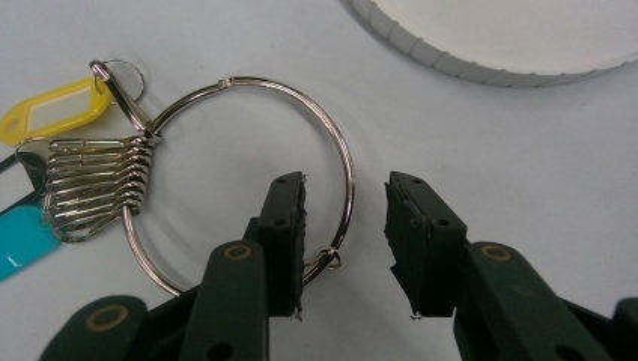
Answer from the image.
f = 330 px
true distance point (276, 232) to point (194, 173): 7.5 centimeters.
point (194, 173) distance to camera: 13.4 centimeters.
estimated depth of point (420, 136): 12.8 centimeters.
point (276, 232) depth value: 7.2 centimeters.
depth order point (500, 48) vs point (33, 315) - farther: Point (33, 315).
